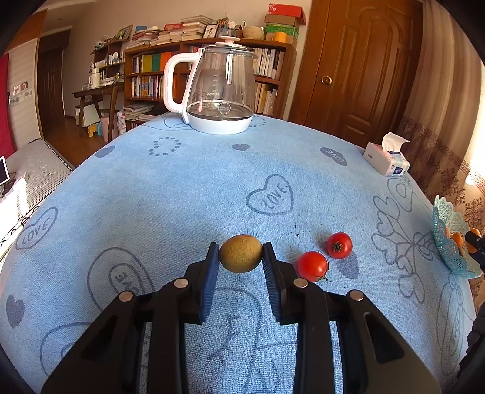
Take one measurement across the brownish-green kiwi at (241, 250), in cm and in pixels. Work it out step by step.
Real size ≈ 2.6 cm
Edge pixels: (241, 234), (241, 273)
Size in pixels = 273 - 234 = 39 px
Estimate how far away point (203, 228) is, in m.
0.180
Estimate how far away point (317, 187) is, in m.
0.263
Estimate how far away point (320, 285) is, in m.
0.148
